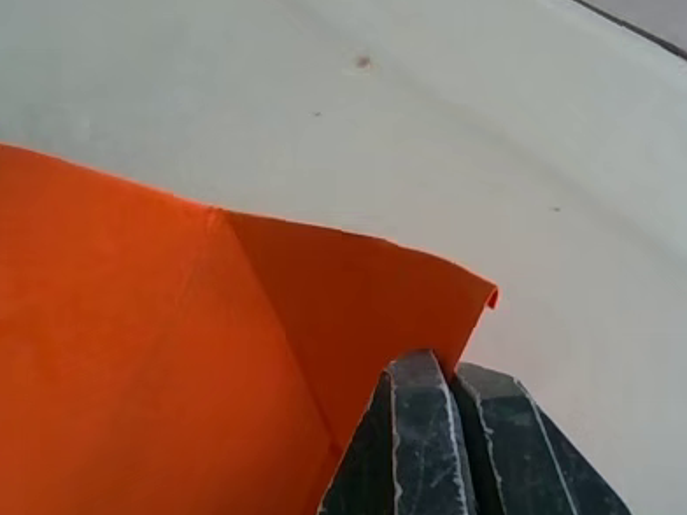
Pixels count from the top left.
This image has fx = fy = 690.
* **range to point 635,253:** 5 inches
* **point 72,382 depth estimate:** 5 inches
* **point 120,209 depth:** 5 inches
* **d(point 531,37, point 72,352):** 5 inches
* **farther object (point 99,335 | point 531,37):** point 531,37
